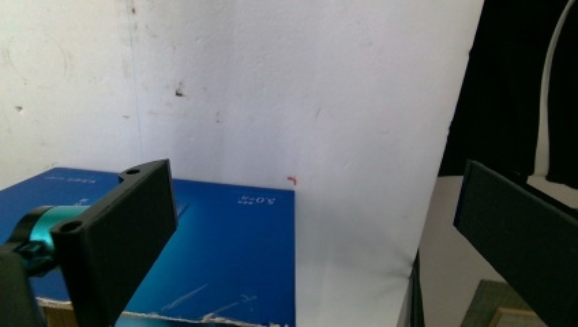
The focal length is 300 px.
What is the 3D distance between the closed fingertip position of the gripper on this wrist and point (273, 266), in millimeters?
99

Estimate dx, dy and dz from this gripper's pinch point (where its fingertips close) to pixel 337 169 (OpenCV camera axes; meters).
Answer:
(0.039, -0.001, 0.183)

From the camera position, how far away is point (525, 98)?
0.354m

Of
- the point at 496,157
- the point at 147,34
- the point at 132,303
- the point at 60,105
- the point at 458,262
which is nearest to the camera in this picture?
the point at 132,303

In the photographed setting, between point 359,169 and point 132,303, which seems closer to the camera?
point 132,303

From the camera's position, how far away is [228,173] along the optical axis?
30.0 centimetres

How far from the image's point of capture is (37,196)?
24.0 cm

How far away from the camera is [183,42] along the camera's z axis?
0.260 metres

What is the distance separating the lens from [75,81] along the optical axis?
27.1 cm

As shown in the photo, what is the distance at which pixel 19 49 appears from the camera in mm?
263

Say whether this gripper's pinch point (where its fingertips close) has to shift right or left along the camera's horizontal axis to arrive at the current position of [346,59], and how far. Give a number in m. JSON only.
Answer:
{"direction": "right", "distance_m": 0.042}

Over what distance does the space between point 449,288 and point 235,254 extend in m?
1.316

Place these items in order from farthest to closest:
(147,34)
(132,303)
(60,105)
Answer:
(60,105)
(147,34)
(132,303)

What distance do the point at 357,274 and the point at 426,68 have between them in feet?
0.755

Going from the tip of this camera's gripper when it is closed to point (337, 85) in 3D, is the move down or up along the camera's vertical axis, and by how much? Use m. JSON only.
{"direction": "up", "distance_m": 0.079}

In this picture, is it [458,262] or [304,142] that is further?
[458,262]

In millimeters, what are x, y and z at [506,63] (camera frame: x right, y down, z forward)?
(263, -121, 355)

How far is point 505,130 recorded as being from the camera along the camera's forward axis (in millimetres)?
370

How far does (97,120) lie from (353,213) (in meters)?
0.272

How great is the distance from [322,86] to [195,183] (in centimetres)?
15.6

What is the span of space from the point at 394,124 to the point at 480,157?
18.8 centimetres

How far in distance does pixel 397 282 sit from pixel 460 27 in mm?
272

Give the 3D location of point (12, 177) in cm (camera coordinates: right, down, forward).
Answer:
(-28.6, 1.5, 30.4)

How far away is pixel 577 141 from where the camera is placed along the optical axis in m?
0.353

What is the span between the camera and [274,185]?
0.995 ft

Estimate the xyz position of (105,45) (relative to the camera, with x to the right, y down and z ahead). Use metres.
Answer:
(-0.163, -0.105, 0.261)
